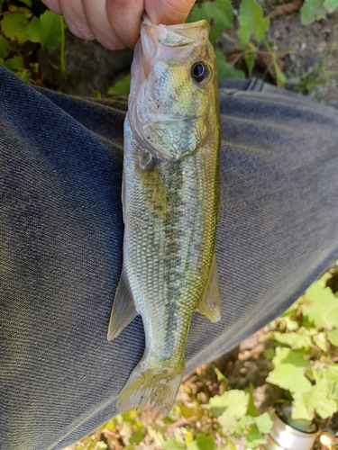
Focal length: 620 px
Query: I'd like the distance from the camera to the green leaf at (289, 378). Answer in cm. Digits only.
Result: 61.9
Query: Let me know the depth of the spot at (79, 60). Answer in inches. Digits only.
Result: 24.6
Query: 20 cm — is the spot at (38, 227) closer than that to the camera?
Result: No
